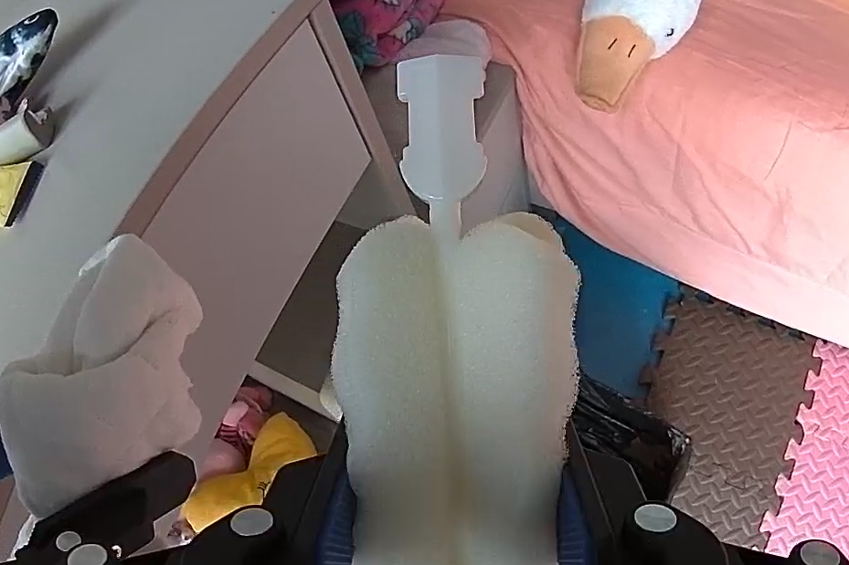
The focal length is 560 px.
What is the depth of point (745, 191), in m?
0.66
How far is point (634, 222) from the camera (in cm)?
81.8
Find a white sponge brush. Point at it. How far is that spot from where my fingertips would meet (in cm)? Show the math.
Where the fingertips would meet: pixel (459, 429), depth ≈ 12.9 cm
White sponge brush: pixel (455, 346), depth ≈ 9.7 cm
Ahead = object depth - fingertip depth = 9.7 - 12.9 = -3.2 cm
Right of the fingertips ≈ -0.1 cm
Down from the fingertips ≈ -2.4 cm
Distance = sqrt(ahead^2 + right^2 + down^2) = sqrt((-3.2)^2 + (-0.1)^2 + (-2.4)^2) = 4.0 cm
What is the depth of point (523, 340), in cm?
9.1
